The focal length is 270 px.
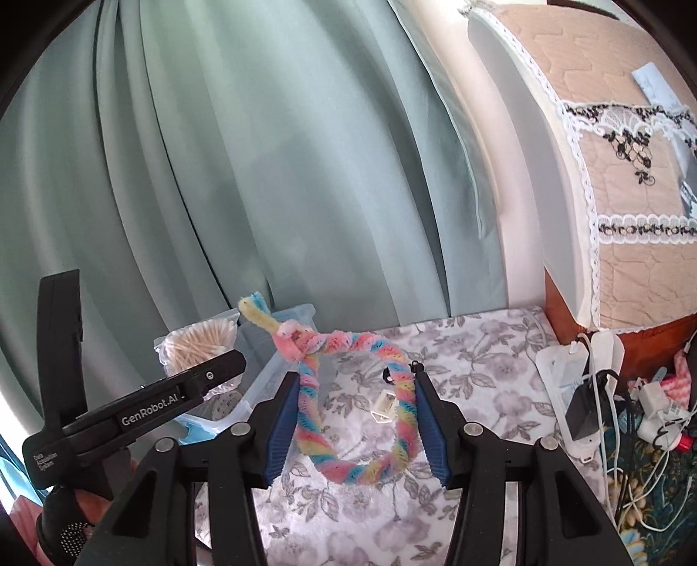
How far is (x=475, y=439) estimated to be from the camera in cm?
6.7

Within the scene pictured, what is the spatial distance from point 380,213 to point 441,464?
0.41 m

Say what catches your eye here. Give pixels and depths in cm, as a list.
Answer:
- floral cloth [479, 392]: 35.9 cm
- white power strip [562, 392]: 25.6 cm

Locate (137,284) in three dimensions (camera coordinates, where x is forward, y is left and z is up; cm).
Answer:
(41.5, 43.8, 4.7)

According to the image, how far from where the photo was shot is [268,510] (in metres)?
0.30

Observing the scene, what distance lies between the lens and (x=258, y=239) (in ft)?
1.62

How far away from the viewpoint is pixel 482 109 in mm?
314

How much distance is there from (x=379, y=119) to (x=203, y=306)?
499mm

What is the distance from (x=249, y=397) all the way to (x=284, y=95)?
0.48 meters

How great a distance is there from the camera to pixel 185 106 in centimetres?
37.0

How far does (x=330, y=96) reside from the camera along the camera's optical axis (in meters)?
0.33

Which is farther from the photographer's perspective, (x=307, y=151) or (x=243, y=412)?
(x=307, y=151)

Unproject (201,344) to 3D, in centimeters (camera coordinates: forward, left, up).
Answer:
(19.3, 12.4, -3.1)

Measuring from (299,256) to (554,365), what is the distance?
0.47m

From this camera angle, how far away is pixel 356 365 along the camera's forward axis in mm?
549

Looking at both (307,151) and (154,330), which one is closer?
(307,151)

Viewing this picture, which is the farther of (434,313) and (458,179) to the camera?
(434,313)

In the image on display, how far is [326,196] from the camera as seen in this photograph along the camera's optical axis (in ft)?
1.43
